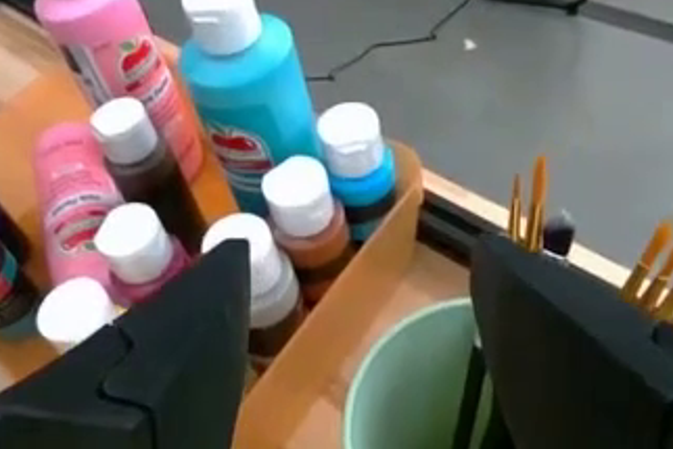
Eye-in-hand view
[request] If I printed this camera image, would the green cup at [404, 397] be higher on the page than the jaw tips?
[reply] No.
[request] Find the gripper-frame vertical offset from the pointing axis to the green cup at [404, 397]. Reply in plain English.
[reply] The up/down offset of the green cup at [404, 397] from the tool axis, in the gripper's own frame, is 99 mm down.
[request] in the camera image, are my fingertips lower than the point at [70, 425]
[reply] No.
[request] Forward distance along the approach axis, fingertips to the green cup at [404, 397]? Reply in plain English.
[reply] Moving straight along its axis, the tool tip reaches the level of the green cup at [404, 397] after 81 mm.
